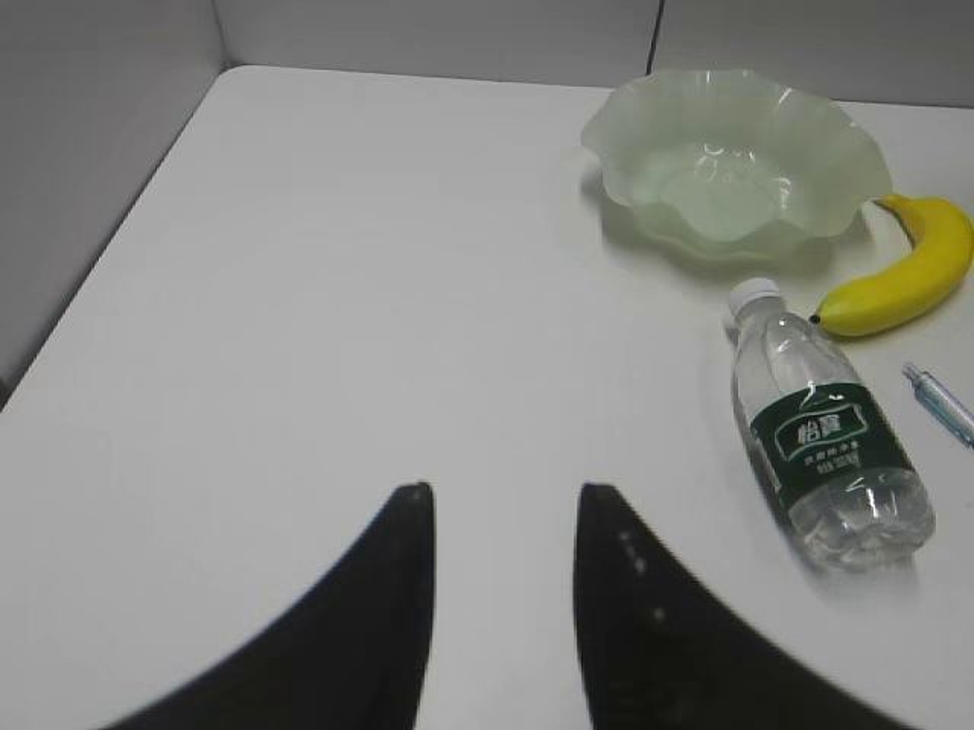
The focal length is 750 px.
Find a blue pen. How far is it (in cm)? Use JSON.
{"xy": [932, 394], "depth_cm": 45.4}
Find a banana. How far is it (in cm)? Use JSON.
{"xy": [877, 303], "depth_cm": 47.3}
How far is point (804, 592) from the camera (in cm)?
37.0
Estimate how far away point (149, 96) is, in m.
0.583
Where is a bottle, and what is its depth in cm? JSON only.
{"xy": [849, 493], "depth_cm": 35.2}
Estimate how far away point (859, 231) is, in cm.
56.4
